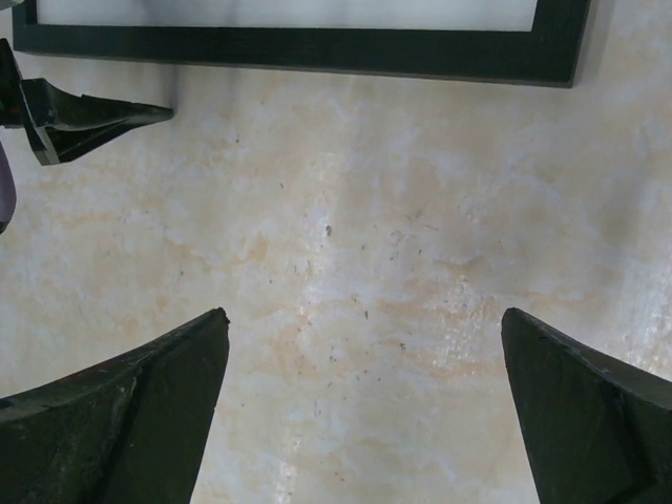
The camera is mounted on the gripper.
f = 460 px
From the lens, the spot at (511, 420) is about 23.9 centimeters away.
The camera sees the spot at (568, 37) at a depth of 19.4 centimeters.
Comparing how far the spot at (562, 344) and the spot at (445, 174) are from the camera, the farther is the spot at (445, 174).
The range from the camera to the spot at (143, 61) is 34.4 centimeters.
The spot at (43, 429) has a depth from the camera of 6.8 centimeters.
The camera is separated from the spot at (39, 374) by 48.4 centimeters.
